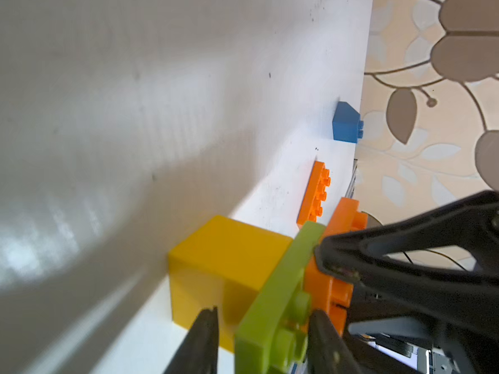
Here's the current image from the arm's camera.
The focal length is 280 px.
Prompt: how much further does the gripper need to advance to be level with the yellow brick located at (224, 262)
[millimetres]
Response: Approx. 11 millimeters

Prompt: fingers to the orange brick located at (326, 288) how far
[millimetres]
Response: Approx. 24 millimeters

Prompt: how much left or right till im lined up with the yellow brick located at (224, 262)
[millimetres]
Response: Left by 14 millimeters

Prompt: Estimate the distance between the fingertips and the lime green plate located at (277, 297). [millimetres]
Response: Approx. 19 millimeters

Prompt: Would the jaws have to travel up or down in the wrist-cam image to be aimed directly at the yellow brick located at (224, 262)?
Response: Up

